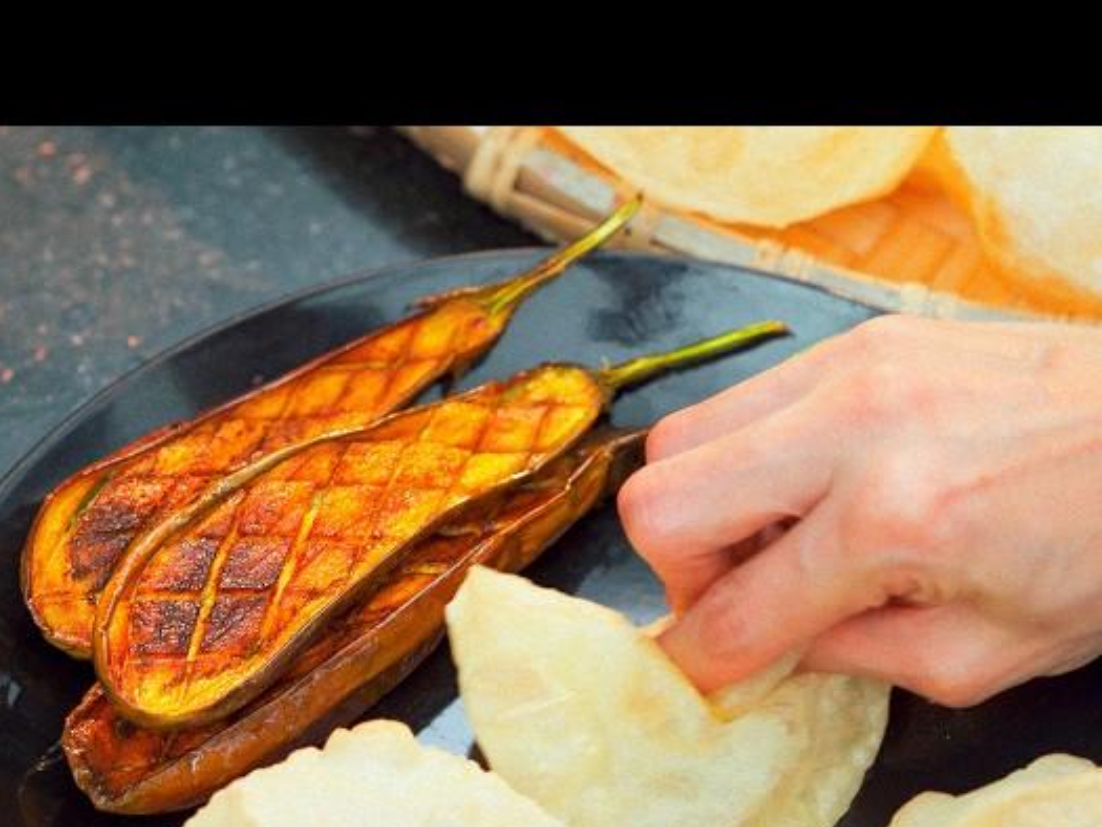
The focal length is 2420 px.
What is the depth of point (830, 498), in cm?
46.3
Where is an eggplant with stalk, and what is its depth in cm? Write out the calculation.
Pixel: (328, 536)
Endpoints: (95, 668), (775, 322)
Span in pixels = sqrt((775 - 95)^2 + (668 - 322)^2) = 763 px
Physical span: about 16.5 cm
Distance = focal length * physical span / span in pixels = 2420 * 16.5 / 763 = 52.3 cm
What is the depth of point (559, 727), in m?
0.501
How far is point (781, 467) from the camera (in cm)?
46.5
